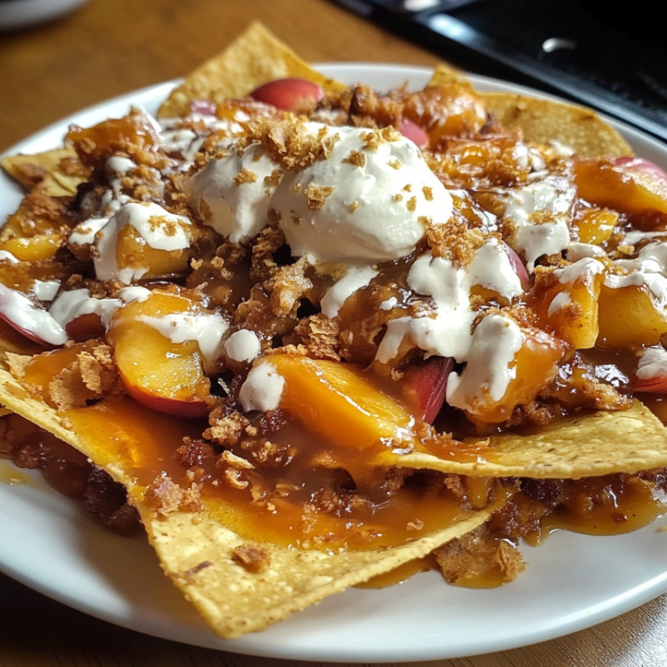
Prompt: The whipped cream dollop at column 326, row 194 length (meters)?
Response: 0.067 m

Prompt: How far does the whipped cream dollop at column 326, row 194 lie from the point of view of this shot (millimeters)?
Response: 269 mm

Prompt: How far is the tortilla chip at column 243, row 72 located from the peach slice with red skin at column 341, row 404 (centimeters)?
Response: 20.0 cm

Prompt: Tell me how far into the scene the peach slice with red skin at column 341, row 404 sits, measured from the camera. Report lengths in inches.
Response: 9.9 in

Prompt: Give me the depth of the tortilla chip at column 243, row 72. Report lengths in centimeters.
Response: 40.9 cm

